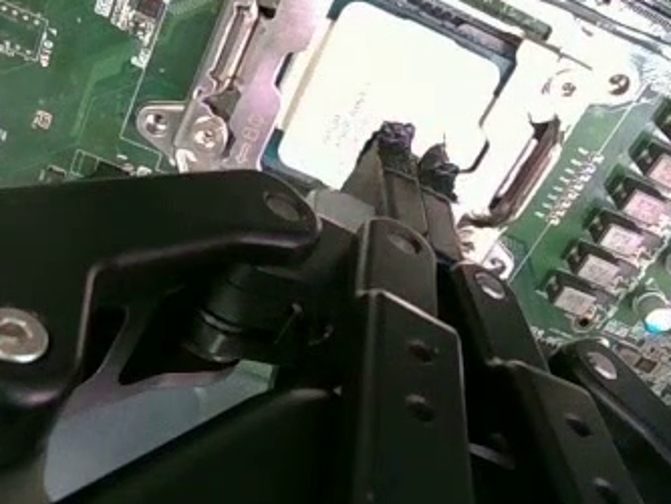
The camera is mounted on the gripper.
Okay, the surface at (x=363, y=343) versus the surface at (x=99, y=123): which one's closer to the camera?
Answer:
The surface at (x=363, y=343).
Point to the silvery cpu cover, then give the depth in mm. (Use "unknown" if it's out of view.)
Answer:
(x=238, y=33), 174 millimetres
